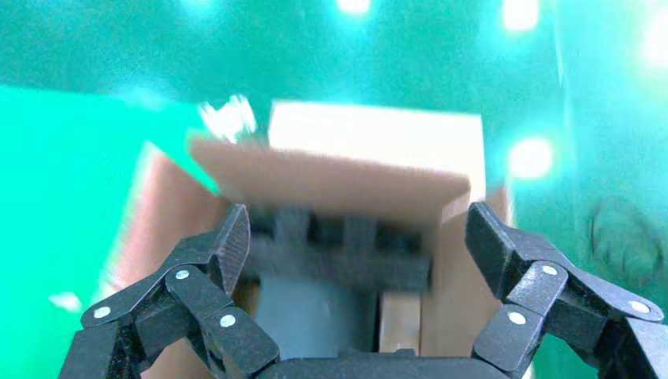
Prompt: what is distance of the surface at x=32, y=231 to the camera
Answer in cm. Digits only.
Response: 42.9

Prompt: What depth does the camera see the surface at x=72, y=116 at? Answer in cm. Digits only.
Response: 46.1

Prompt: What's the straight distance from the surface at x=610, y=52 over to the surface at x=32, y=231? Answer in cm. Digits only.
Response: 81.6

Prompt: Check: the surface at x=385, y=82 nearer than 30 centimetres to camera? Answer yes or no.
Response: No

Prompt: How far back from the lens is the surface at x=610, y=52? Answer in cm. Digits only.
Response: 49.3

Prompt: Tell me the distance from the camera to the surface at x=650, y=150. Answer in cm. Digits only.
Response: 46.8

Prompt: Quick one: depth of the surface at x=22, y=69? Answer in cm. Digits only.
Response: 47.2

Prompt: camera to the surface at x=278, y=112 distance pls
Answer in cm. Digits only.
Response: 46.7

